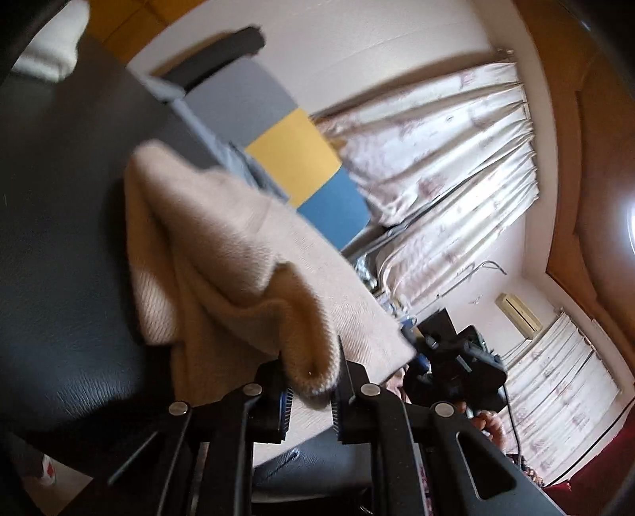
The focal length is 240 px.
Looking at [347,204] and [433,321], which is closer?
[347,204]

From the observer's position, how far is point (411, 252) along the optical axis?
1.691m

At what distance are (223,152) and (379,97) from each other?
942mm

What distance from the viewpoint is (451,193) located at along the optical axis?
1458mm

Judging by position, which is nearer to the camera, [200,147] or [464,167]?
[200,147]

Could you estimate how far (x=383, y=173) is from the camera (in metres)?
1.306

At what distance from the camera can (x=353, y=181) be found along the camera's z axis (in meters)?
1.322

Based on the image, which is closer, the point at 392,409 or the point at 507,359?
the point at 392,409

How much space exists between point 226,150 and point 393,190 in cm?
101.3

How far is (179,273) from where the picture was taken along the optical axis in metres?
0.133

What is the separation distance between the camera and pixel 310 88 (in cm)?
101.8

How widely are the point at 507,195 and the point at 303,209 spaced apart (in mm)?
1842

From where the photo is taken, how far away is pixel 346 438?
6.6cm

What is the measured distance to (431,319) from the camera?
248.9 cm

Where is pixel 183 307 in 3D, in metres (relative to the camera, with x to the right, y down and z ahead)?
(-0.074, 0.017, 0.126)

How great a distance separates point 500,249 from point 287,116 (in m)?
2.502

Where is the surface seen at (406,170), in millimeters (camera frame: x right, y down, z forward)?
(574, -657, 1308)

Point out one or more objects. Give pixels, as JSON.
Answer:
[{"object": "white cloth", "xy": [56, 43]}, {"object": "dark grey table", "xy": [59, 199]}, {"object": "cream knitted garment", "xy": [222, 254]}]
